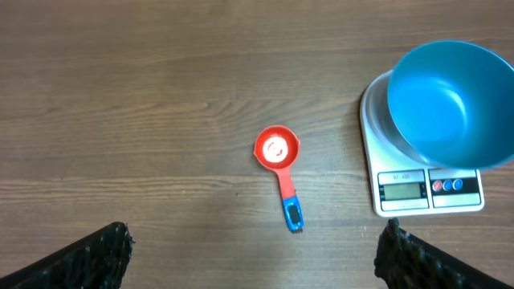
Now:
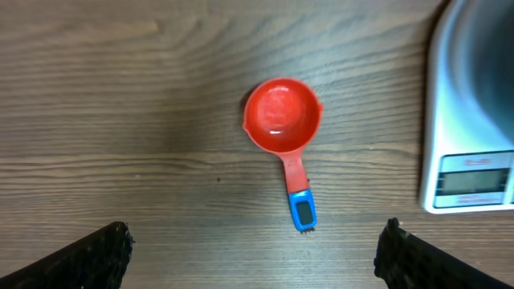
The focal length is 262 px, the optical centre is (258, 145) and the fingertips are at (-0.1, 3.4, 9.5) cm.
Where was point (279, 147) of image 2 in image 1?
[275, 165]
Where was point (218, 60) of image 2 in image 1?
[240, 122]
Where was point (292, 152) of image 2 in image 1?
[284, 169]
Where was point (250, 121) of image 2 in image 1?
[258, 150]
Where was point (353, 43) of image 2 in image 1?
[316, 113]
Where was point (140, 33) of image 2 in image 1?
[197, 108]
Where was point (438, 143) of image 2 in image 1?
[373, 164]
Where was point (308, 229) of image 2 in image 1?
[298, 230]
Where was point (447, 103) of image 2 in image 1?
[373, 140]
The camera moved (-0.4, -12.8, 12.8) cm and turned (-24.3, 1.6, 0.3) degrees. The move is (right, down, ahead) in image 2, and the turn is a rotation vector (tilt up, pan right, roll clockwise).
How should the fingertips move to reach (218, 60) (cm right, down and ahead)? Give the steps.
Match in image 1: (240, 122)
Lens distortion: small
With the camera's turn undone = (240, 122) rotated by (24.3, -1.6, -0.3) degrees = (229, -2)
Parallax in y = -2 - 60 = -62 px
Pixels from centre = -2 - 145 = -147 px
Depth = (focal length * move down - pixels from centre * move ahead) / parallax = (262 * (-12.8) - (-147) * 12.8) / (-62) = (-3353.6 - (-1881.6)) / (-62) = -1472 / (-62) = 23.7 cm
Right of the camera = (x - centre x) * depth / focal length = (218 - 258) * 23.7 / 262 = -3.6 cm
Down from the camera = (y - centre y) * depth / focal length = (60 - 145) * 23.7 / 262 = -7.7 cm
Offset = (right, down, depth) - fingertips = (-3.6, -7.7, 23.7) - (-0.1, 3.4, 9.5) = (-3.5, -11.1, 14.2) cm
Is that point where the fingertips would close? no
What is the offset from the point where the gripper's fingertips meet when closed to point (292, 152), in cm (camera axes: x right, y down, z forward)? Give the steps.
Match in image 1: (284, 169)
Lens distortion: small
With the camera's turn undone = (284, 169) rotated by (24.3, -1.6, -0.3) degrees = (278, 54)
Parallax in y = 54 - 152 = -98 px
Pixels from centre = 54 - 145 = -91 px
Depth = (focal length * move down - pixels from centre * move ahead) / parallax = (262 * (-12.8) - (-91) * 12.8) / (-98) = (-3353.6 - (-1164.8)) / (-98) = -2188.8 / (-98) = 22.3 cm
Right of the camera = (x - centre x) * depth / focal length = (292 - 258) * 22.3 / 262 = 2.9 cm
Down from the camera = (y - centre y) * depth / focal length = (152 - 145) * 22.3 / 262 = 0.6 cm
Offset = (right, down, depth) - fingertips = (2.9, 0.6, 22.3) - (-0.1, 3.4, 9.5) = (3.0, -2.8, 12.8) cm
Is that point where the fingertips would close? no
